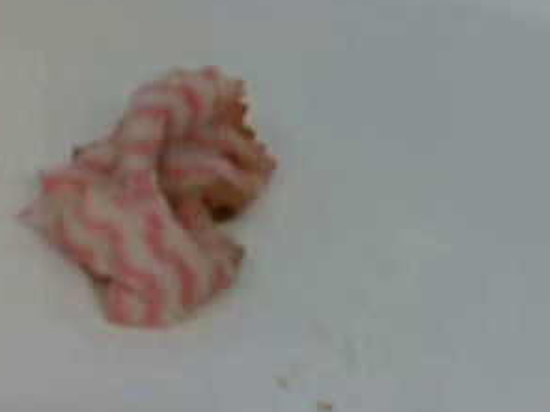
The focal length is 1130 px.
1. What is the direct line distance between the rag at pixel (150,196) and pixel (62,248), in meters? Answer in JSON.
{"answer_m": 0.040}
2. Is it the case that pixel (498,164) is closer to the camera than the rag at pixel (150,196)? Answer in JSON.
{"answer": false}
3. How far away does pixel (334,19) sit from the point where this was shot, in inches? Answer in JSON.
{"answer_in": 23.9}
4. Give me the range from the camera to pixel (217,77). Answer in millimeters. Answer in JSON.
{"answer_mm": 439}
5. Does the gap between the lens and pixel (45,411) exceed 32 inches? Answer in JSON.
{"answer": false}
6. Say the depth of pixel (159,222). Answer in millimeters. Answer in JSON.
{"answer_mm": 382}
